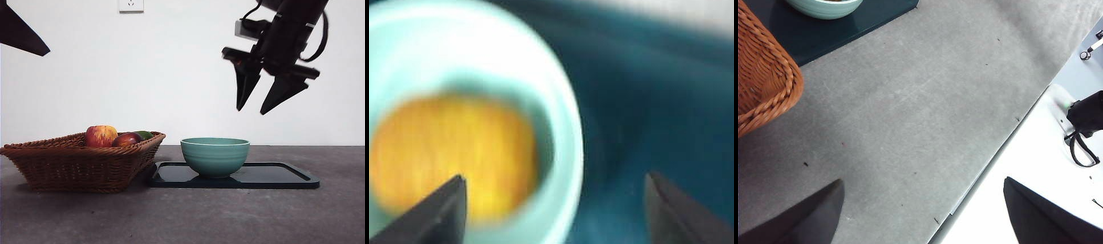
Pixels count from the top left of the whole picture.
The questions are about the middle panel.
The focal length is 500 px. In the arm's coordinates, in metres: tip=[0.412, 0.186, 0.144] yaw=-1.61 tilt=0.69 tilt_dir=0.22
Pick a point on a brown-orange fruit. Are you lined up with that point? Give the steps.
Brown-orange fruit: pixel (450, 155)
Going straight down, the gripper lands at: (601, 205)
Gap right in the picture ≈ -0.053 m
Gap up in the picture ≈ 0.016 m
Picture right, in the arm's axes = (cos(yaw), sin(yaw)) = (cos(-1.61), sin(-1.61)) = (-0.039, -0.999)
Picture up, in the arm's axes = (-sin(yaw), cos(yaw)) = (0.999, -0.039)
Move = gap right × picture right + gap up × picture up = -0.053 × (-0.039, -0.999) + 0.016 × (0.999, -0.039) = (0.018, 0.052) m
Target = tip + move = (0.412, 0.186) + (0.018, 0.052) = (0.430, 0.238) m
Distance to move = √(0.018² + 0.052²) = 0.055 m
Lined up (within 0.02 m)? 0.055 ≥ 0.02, so no
